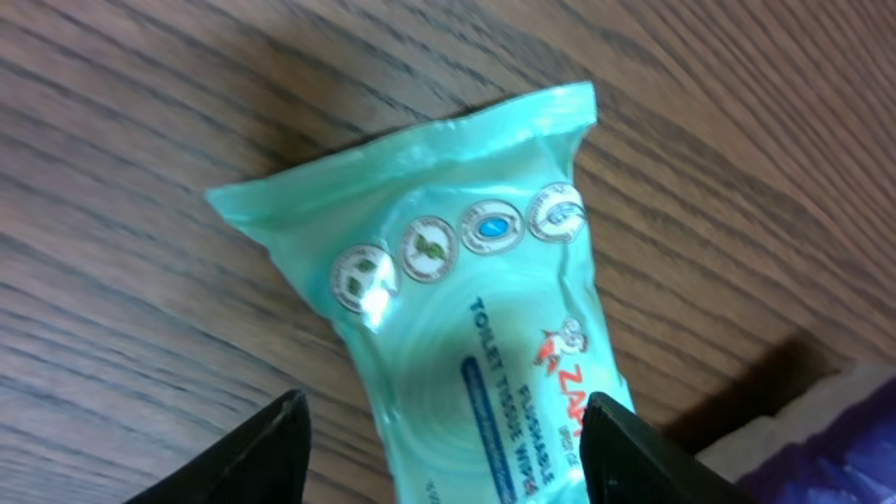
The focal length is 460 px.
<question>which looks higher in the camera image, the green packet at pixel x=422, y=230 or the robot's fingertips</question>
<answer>The green packet at pixel x=422, y=230</answer>
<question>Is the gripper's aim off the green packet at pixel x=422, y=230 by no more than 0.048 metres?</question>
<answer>Yep</answer>
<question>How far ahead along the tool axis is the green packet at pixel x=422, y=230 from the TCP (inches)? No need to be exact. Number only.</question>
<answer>1</answer>
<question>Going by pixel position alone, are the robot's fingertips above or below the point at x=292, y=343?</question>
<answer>Below</answer>
